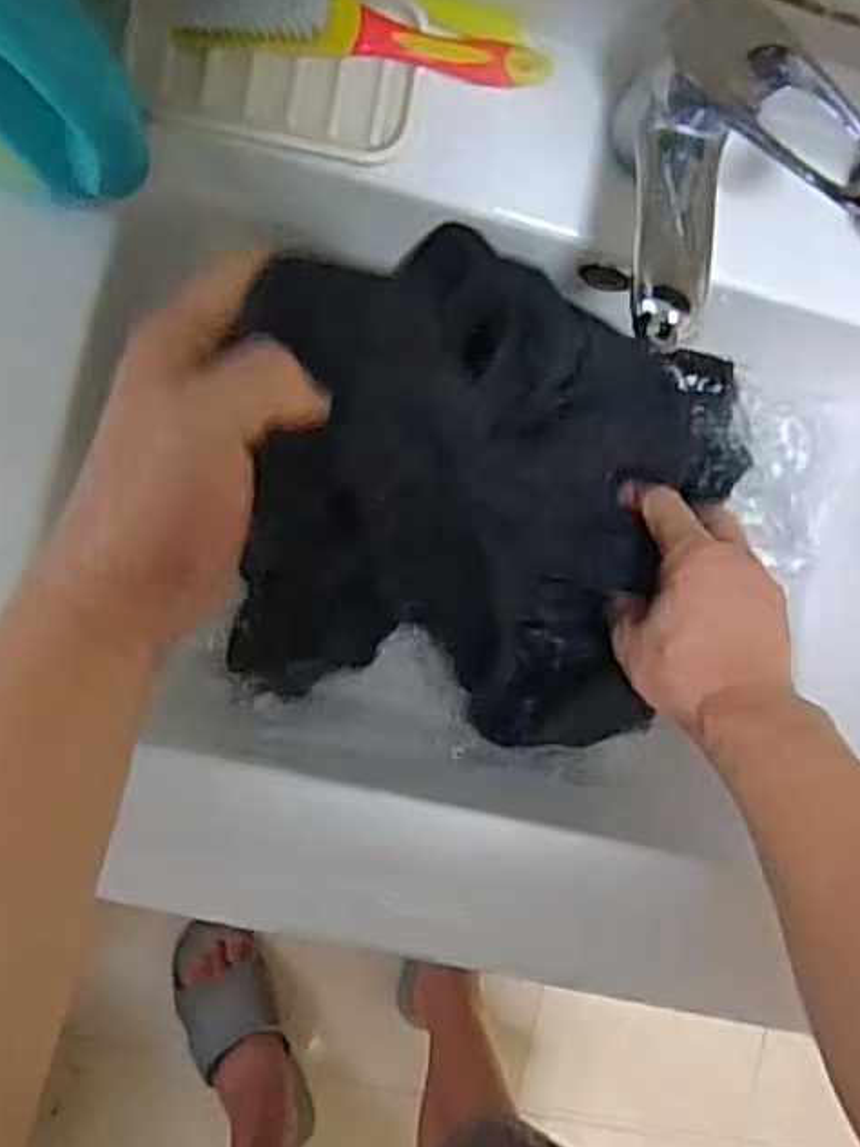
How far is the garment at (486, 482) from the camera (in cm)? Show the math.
Edges: (479, 231), (479, 737)
True size ≈ 26.3 cm
Apparent size = 737 - 231 = 506 px
Focal length ≈ 1060 px
Distance from the camera = focal length × true size / apparent size = 1060 × 26.3 / 506 = 55.1 cm
